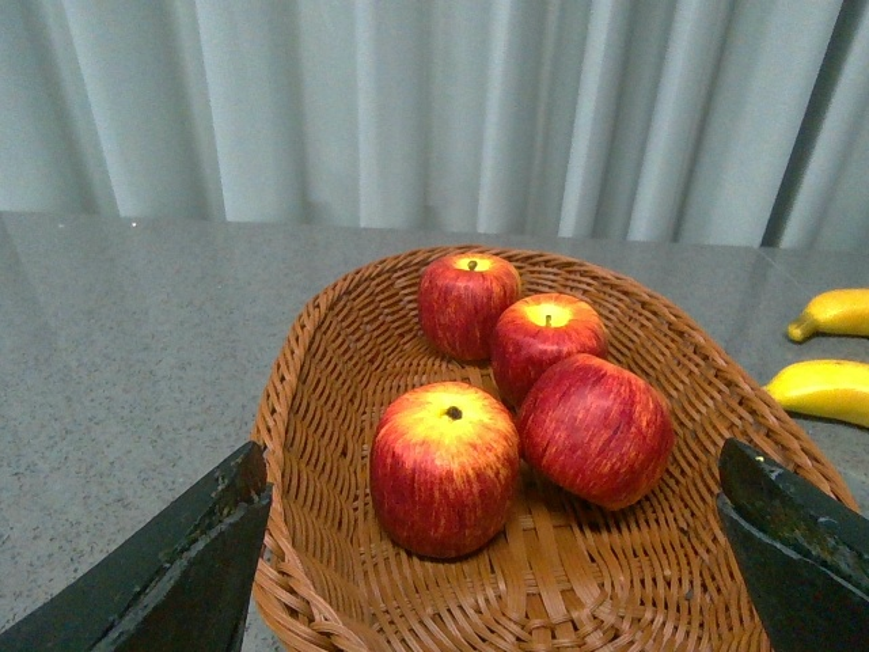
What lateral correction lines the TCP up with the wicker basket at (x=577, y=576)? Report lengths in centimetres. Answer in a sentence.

Relative to the jaws, the side-to-side position of the wicker basket at (x=577, y=576) is 5.2 centimetres to the right.

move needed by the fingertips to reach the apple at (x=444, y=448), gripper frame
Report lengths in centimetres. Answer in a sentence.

For the tool tip to get to the apple at (x=444, y=448), move it 0.6 centimetres to the left, 8.3 centimetres down and 8.8 centimetres forward.

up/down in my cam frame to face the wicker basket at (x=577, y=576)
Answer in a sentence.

Judging by the wrist camera, the tool tip reaches alignment with the wicker basket at (x=577, y=576) by moving down.

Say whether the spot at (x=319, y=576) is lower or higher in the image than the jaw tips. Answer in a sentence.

In the image, the spot at (x=319, y=576) appears lower than the jaw tips.

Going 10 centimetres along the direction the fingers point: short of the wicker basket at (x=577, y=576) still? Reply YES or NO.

NO

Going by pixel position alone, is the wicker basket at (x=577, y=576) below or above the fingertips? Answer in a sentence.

The wicker basket at (x=577, y=576) appears below the fingertips in the image.

